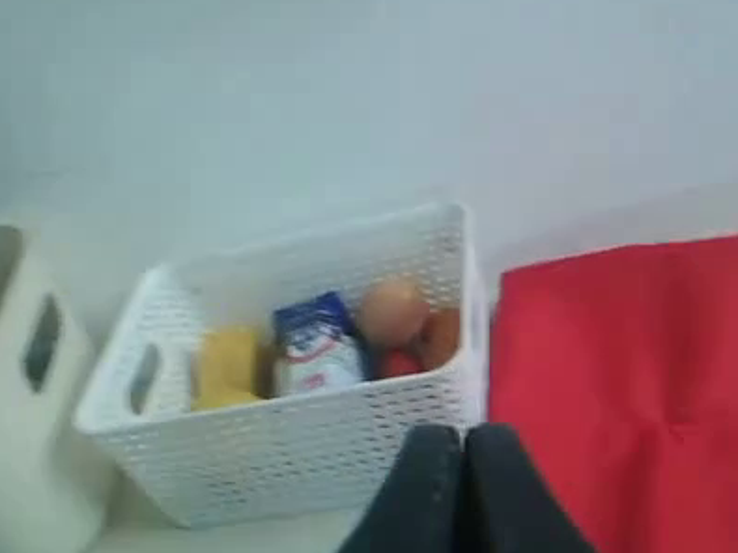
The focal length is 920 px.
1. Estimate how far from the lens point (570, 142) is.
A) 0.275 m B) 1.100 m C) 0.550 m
C)
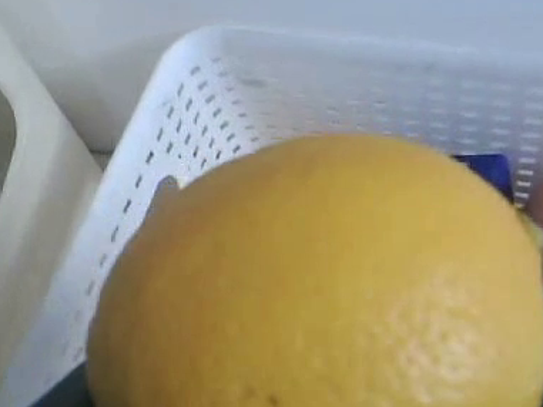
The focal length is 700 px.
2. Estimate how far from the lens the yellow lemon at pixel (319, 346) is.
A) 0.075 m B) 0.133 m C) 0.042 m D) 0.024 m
A)
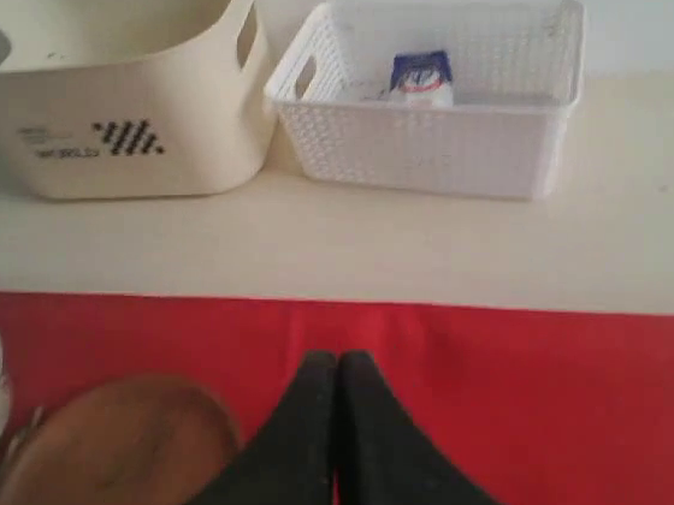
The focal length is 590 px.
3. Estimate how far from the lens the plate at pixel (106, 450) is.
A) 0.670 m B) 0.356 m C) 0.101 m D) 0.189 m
B)
